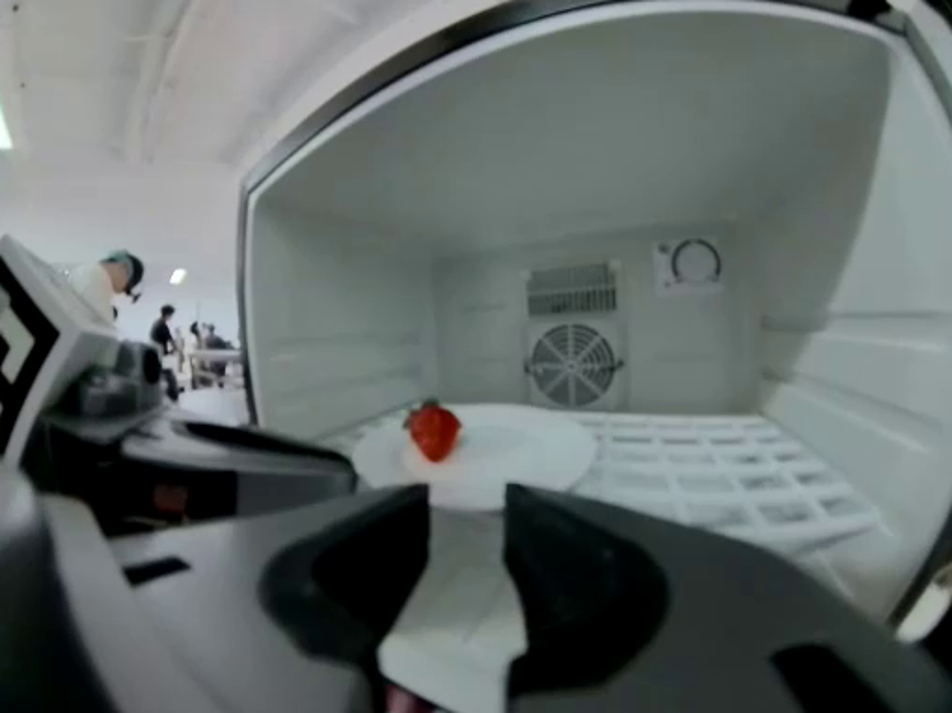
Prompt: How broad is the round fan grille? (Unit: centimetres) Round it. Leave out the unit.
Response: 8

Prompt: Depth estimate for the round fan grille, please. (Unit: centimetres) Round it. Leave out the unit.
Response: 26

